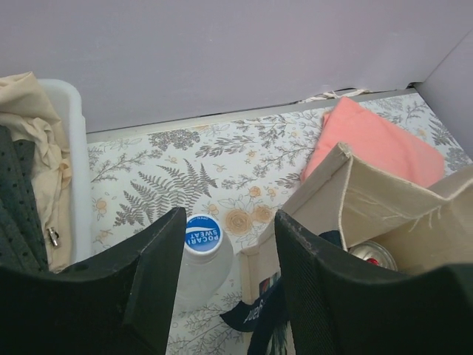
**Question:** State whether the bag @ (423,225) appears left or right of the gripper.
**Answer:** Right

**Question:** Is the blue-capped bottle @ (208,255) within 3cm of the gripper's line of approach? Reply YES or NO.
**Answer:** NO

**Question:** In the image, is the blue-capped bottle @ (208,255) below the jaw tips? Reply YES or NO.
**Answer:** YES

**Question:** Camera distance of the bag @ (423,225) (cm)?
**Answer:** 25.6cm

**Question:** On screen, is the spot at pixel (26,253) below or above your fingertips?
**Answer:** Below

